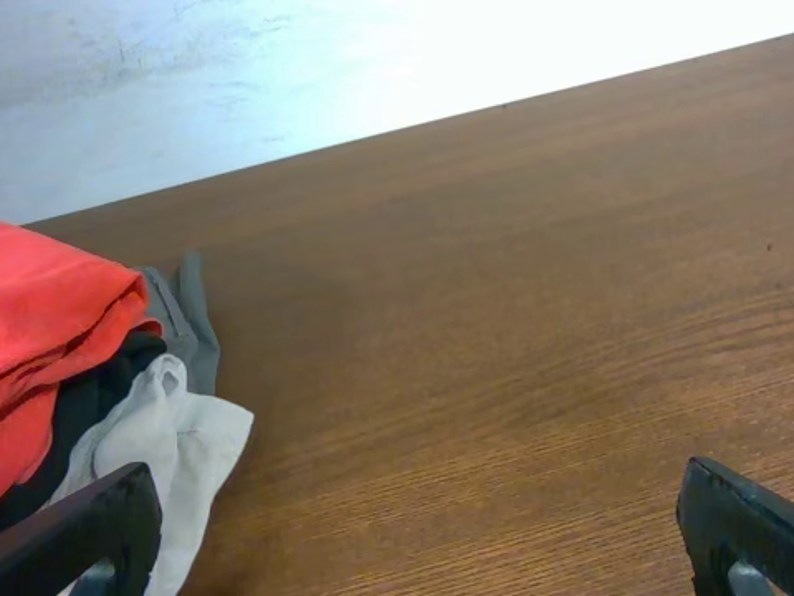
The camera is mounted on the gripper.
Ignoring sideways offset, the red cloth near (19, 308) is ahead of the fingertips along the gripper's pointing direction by 0.09 m.
